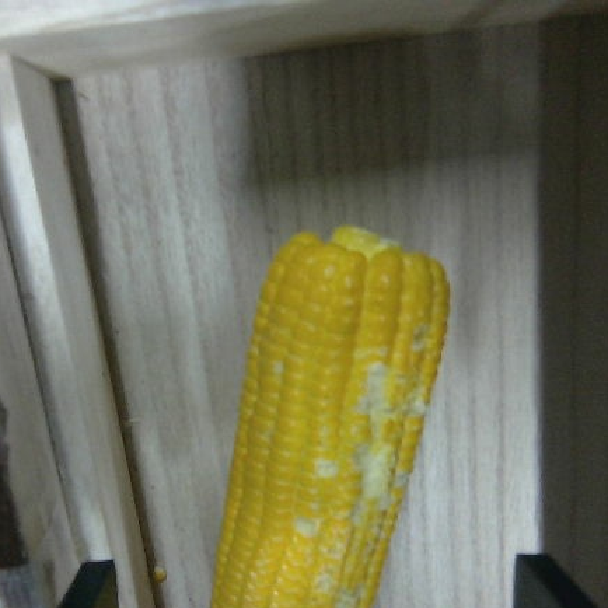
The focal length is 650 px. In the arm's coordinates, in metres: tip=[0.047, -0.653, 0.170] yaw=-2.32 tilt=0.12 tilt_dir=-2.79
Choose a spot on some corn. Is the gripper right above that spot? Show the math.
Corn: at (350, 311)
Going straight down, the gripper lands at: (308, 565)
Offset right in the image: about 0.010 m
Offset up in the image: about 0.064 m
Image right, in the arm's axes = (cos(yaw), sin(yaw)) = (cos(-2.32), sin(-2.32)) = (-0.681, -0.732)
Image up, in the arm's axes = (-sin(yaw), cos(yaw)) = (0.732, -0.681)
Move = offset right * image right + offset up * image up = 0.010 * (-0.681, -0.732) + 0.064 * (0.732, -0.681) = (0.040, -0.051) m
Goal = tip + move = (0.047, -0.653) + (0.040, -0.051) = (0.087, -0.704) m
Length of the move = sqrt(0.040^2 + (-0.051)^2) = 0.065 m
Lined up (within 0.02 m)? 0.065 >= 0.02, so no
